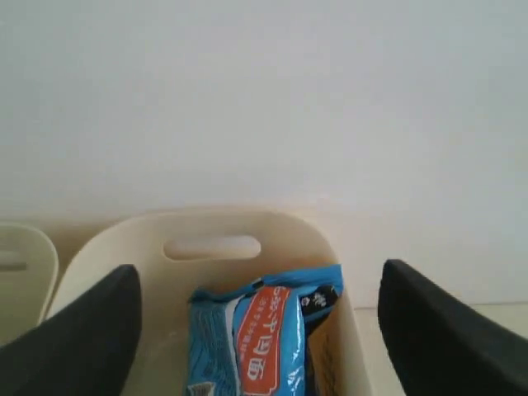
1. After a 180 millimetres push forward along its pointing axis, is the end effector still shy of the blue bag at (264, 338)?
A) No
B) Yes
A) No
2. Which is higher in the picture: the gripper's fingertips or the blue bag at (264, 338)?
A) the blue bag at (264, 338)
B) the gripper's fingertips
B) the gripper's fingertips
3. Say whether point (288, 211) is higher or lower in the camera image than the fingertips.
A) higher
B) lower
A) higher
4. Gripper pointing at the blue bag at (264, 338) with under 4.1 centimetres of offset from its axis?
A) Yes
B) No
B) No
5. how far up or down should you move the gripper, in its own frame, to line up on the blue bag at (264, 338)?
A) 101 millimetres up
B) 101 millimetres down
B) 101 millimetres down
